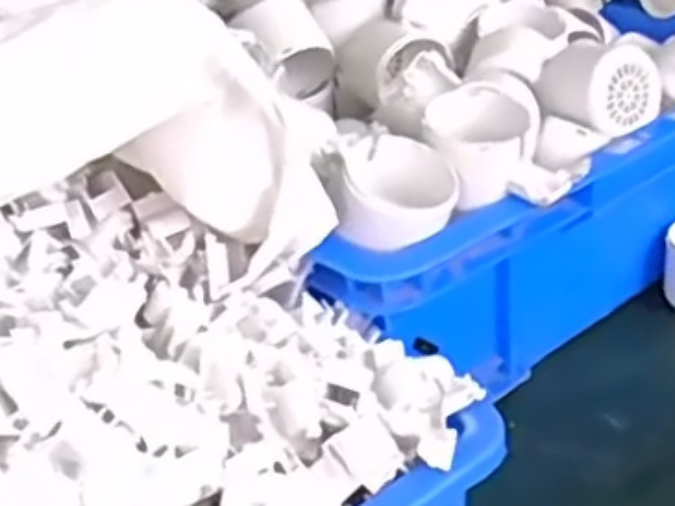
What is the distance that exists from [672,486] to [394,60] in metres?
0.303

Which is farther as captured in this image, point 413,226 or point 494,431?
point 413,226

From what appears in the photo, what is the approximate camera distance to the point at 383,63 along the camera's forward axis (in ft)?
2.193

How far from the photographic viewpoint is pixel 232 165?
1.556ft

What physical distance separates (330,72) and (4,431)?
0.342m

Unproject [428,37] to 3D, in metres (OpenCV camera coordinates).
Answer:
(0.058, -0.135, 0.679)

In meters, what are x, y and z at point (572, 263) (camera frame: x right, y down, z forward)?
(0.135, 0.006, 0.614)

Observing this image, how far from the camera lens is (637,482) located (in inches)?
21.48

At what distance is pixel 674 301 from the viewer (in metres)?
0.670

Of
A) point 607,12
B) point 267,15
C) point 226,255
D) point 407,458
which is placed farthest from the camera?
point 607,12

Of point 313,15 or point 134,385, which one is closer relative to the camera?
point 134,385

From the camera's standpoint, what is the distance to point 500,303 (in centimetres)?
59.1

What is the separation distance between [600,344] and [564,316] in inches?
1.22

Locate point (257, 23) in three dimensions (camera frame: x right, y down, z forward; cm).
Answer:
(-4.9, -14.5, 69.0)

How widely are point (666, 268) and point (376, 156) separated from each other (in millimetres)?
226

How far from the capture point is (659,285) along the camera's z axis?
2.240 ft

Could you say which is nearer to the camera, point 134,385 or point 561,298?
point 134,385

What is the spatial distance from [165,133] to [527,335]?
25.2 centimetres

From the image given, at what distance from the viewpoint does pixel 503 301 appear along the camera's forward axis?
1.935 feet

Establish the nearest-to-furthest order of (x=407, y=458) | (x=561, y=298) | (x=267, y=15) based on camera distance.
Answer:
1. (x=407, y=458)
2. (x=561, y=298)
3. (x=267, y=15)

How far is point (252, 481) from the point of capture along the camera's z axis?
418 millimetres

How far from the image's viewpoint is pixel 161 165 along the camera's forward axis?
47.0 cm

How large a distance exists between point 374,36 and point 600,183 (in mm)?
187
